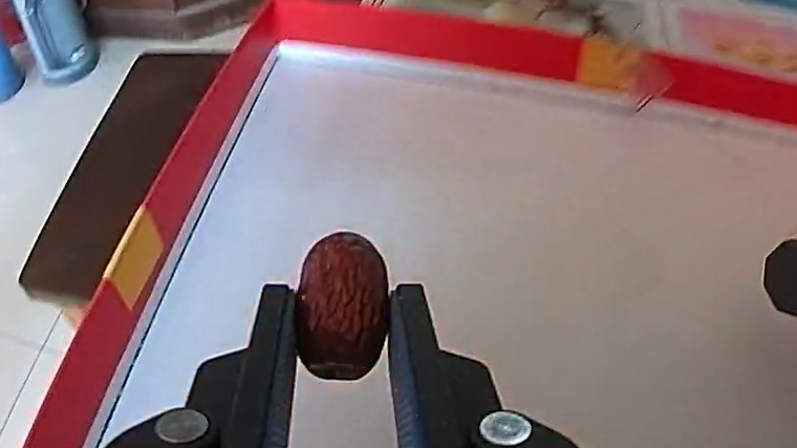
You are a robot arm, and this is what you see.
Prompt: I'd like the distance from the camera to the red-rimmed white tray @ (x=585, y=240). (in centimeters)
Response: Estimated at 19.0 centimeters.

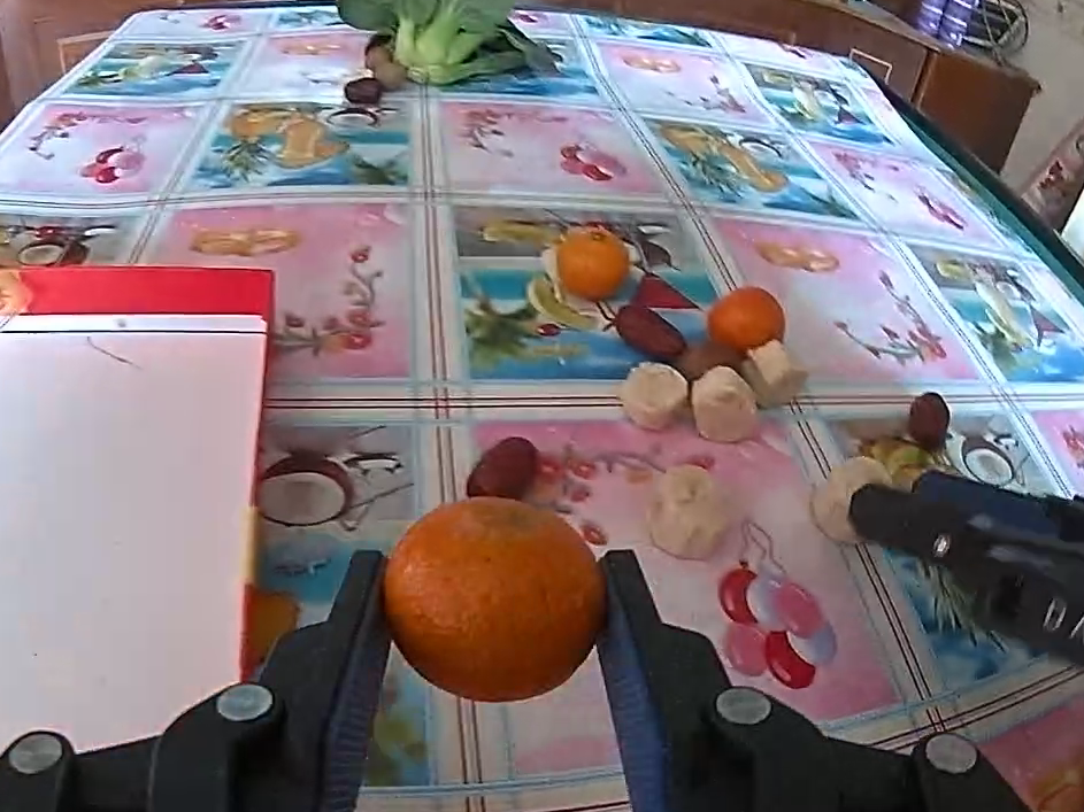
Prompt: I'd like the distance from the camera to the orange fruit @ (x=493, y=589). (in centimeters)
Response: Estimated at 9.4 centimeters.

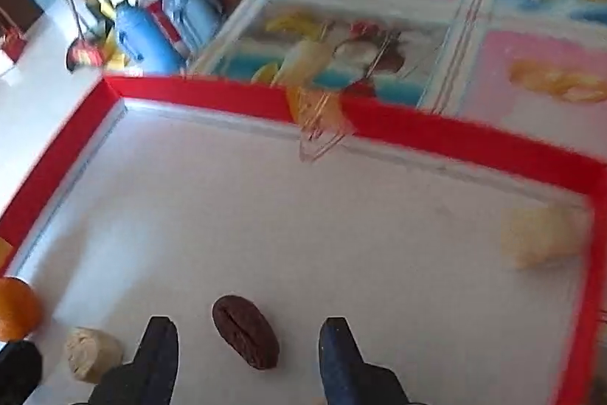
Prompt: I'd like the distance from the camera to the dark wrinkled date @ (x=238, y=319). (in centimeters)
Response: Estimated at 15.7 centimeters.

